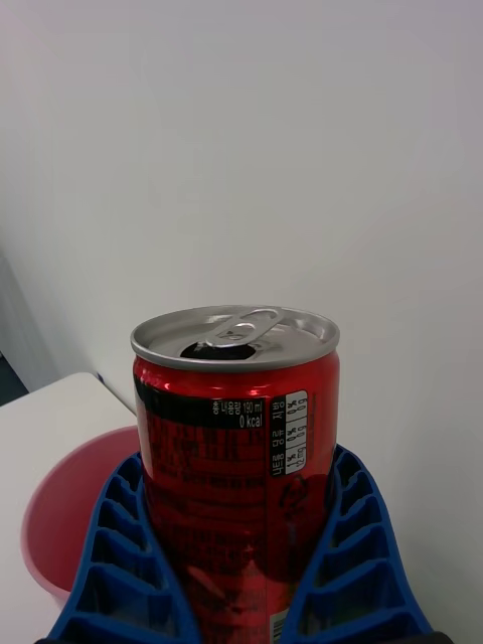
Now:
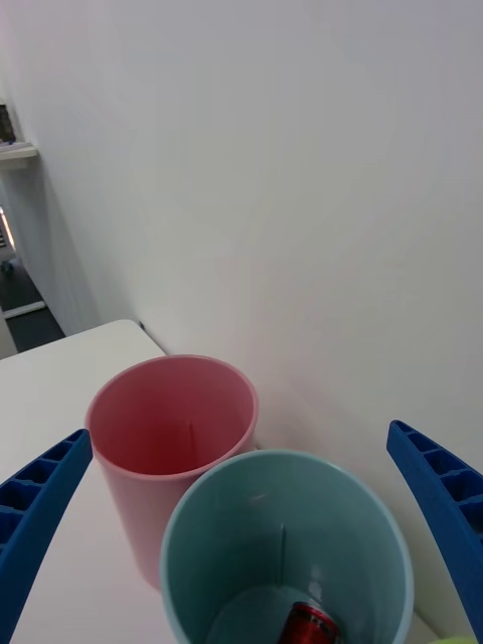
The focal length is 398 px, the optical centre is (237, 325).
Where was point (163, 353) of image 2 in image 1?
[125, 407]
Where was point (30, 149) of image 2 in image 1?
out of view
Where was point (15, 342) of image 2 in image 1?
out of view
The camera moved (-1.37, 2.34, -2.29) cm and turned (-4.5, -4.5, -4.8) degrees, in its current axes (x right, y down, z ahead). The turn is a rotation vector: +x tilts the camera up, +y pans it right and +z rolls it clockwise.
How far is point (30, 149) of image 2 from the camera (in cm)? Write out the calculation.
Same point in image 1: out of view, so can't triangulate
Depth by eye ≈ 106.6 cm
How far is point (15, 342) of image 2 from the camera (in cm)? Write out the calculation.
Same point in image 1: out of view, so can't triangulate
Depth by eye ≈ 209.4 cm
